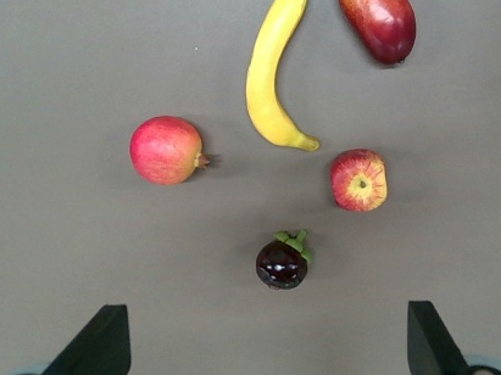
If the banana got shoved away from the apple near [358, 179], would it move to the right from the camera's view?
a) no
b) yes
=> a)
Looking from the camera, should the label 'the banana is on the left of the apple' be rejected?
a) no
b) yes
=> a)
